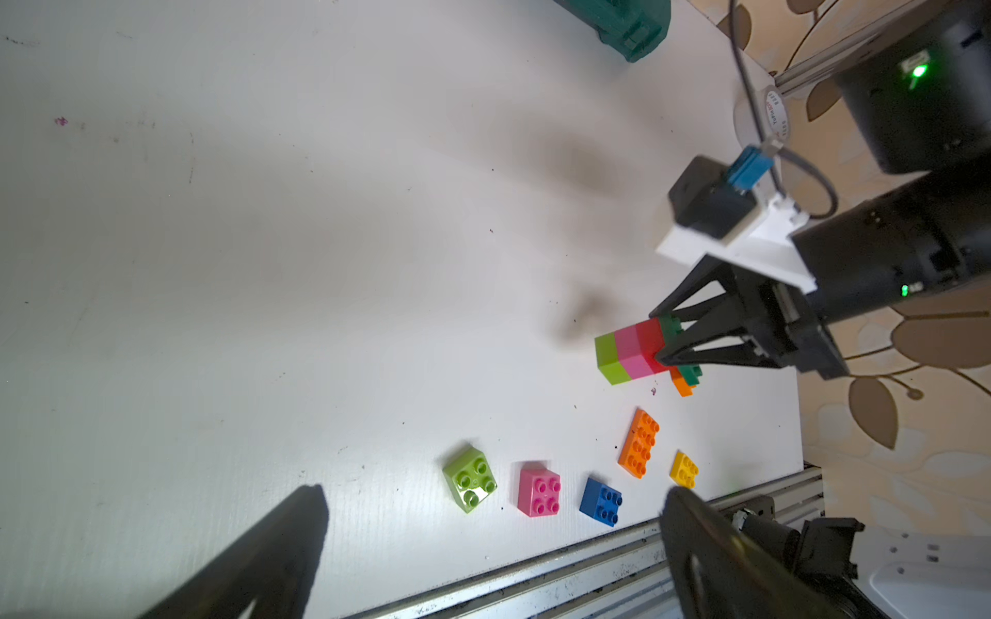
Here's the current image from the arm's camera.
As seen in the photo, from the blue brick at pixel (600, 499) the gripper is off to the left.
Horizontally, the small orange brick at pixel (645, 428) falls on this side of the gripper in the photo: right
